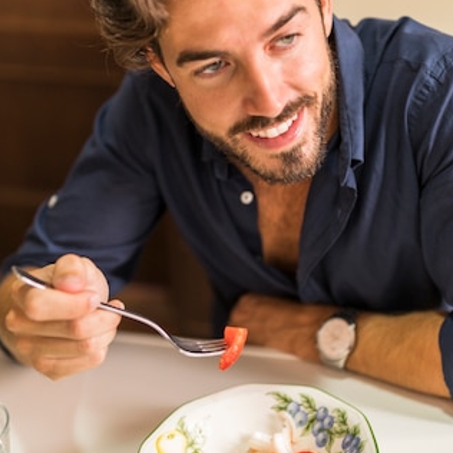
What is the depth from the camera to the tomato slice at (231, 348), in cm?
112.8
